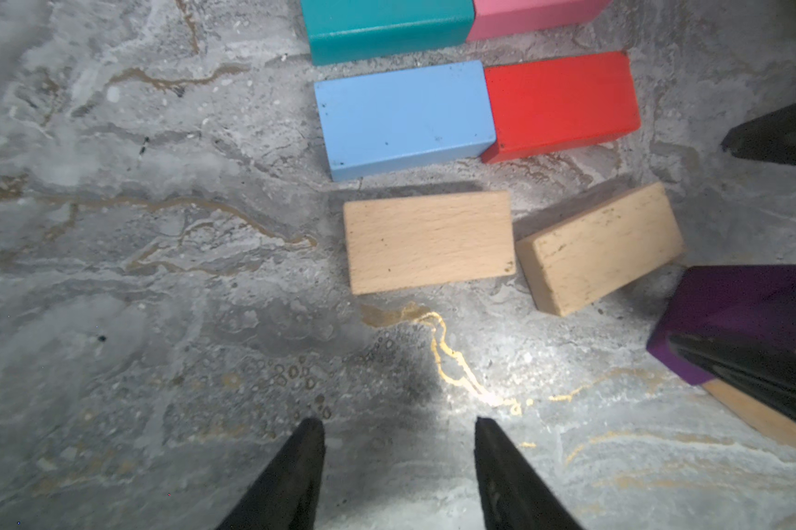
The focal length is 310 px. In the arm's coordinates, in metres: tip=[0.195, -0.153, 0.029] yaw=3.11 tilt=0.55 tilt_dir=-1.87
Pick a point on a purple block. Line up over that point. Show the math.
Purple block: pixel (728, 298)
Going straight down, the gripper lands at: (391, 407)
Gap right in the image: about 0.126 m
Gap up in the image: about 0.038 m
Image right, in the arm's axes = (cos(yaw), sin(yaw)) = (cos(3.11), sin(3.11)) = (-1.000, 0.032)
Image up, in the arm's axes = (-sin(yaw), cos(yaw)) = (-0.032, -1.000)
Move = gap right * image right + gap up * image up = 0.126 * (-1.000, 0.032) + 0.038 * (-0.032, -1.000) = (-0.127, -0.034) m
Target = tip + move = (0.195, -0.153) + (-0.127, -0.034) = (0.068, -0.187) m
Distance to move = sqrt((-0.127)^2 + (-0.034)^2) = 0.131 m
Lined up to begin with (within 0.02 m)? 0.131 >= 0.02, so no
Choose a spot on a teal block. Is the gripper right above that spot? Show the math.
Teal block: pixel (356, 29)
Going straight down, the gripper lands at: (391, 407)
Gap right in the image: about -0.014 m
Gap up in the image: about 0.125 m
Image right, in the arm's axes = (cos(yaw), sin(yaw)) = (cos(3.11), sin(3.11)) = (-1.000, 0.032)
Image up, in the arm's axes = (-sin(yaw), cos(yaw)) = (-0.032, -1.000)
Move = gap right * image right + gap up * image up = -0.014 * (-1.000, 0.032) + 0.125 * (-0.032, -1.000) = (0.010, -0.125) m
Target = tip + move = (0.195, -0.153) + (0.010, -0.125) = (0.205, -0.278) m
Distance to move = sqrt(0.010^2 + (-0.125)^2) = 0.125 m
Lined up (within 0.02 m)? 0.125 >= 0.02, so no
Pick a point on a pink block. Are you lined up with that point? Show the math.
Pink block: pixel (491, 20)
Going straight down, the gripper lands at: (391, 407)
Gap right in the image: about 0.036 m
Gap up in the image: about 0.135 m
Image right, in the arm's axes = (cos(yaw), sin(yaw)) = (cos(3.11), sin(3.11)) = (-1.000, 0.032)
Image up, in the arm's axes = (-sin(yaw), cos(yaw)) = (-0.032, -1.000)
Move = gap right * image right + gap up * image up = 0.036 * (-1.000, 0.032) + 0.135 * (-0.032, -1.000) = (-0.040, -0.134) m
Target = tip + move = (0.195, -0.153) + (-0.040, -0.134) = (0.155, -0.287) m
Distance to move = sqrt((-0.040)^2 + (-0.134)^2) = 0.140 m
Lined up (within 0.02 m)? 0.140 >= 0.02, so no
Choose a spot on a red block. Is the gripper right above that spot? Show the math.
Red block: pixel (565, 102)
Going straight down, the gripper lands at: (391, 407)
Gap right in the image: about 0.063 m
Gap up in the image: about 0.107 m
Image right, in the arm's axes = (cos(yaw), sin(yaw)) = (cos(3.11), sin(3.11)) = (-1.000, 0.032)
Image up, in the arm's axes = (-sin(yaw), cos(yaw)) = (-0.032, -1.000)
Move = gap right * image right + gap up * image up = 0.063 * (-1.000, 0.032) + 0.107 * (-0.032, -1.000) = (-0.066, -0.105) m
Target = tip + move = (0.195, -0.153) + (-0.066, -0.105) = (0.129, -0.258) m
Distance to move = sqrt((-0.066)^2 + (-0.105)^2) = 0.124 m
Lined up (within 0.02 m)? 0.124 >= 0.02, so no
